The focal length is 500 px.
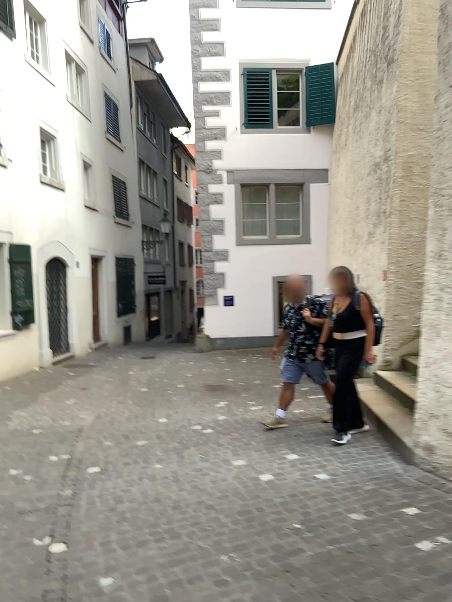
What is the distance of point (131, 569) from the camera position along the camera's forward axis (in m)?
2.89

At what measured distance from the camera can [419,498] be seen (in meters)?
3.27

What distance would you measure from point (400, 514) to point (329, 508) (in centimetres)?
45

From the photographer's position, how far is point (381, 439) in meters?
4.48

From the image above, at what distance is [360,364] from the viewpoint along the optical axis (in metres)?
4.68

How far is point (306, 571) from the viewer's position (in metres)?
2.61

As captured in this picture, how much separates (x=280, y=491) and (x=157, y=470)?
134cm

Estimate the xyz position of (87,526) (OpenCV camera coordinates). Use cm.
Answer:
(-97, 163, 354)

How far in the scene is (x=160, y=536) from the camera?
3.24 m

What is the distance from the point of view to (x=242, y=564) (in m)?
2.76

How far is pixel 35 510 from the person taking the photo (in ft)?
12.9

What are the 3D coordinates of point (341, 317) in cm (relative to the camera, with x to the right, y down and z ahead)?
(110, 22, 474)

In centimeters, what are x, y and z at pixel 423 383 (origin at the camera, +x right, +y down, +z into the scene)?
(153, 68, 387)

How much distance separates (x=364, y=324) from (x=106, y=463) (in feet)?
9.31

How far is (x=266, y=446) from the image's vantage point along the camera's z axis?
4766mm
